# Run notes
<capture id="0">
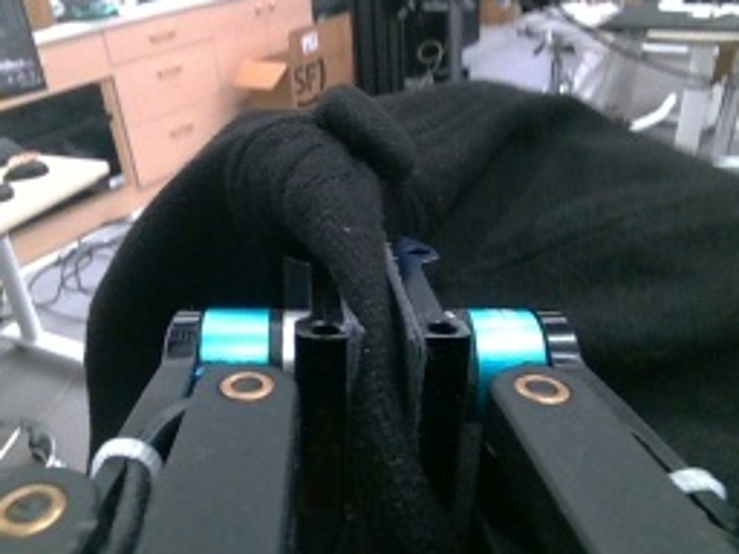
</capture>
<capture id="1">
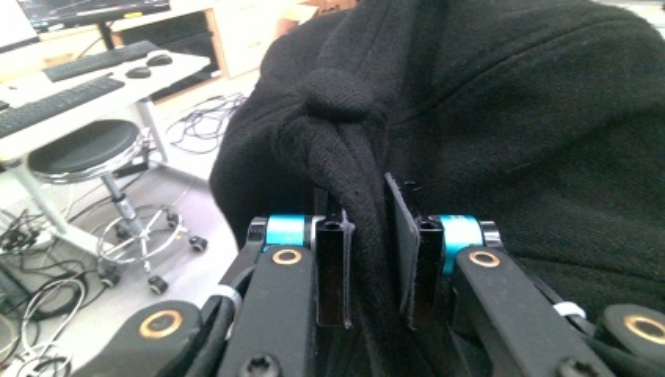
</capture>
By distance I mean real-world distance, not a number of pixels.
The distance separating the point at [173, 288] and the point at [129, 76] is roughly 0.8 m.
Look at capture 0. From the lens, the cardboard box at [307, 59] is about 2.9 m away.
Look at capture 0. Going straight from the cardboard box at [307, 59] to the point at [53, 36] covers 1.1 m.
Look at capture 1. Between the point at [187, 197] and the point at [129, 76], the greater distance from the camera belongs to the point at [187, 197].
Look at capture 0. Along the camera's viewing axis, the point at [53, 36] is 2.3 m out.
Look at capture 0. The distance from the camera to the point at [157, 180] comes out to 2.9 m.
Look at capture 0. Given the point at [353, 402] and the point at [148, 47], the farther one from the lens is the point at [148, 47].
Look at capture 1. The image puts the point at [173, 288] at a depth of 1.3 m.
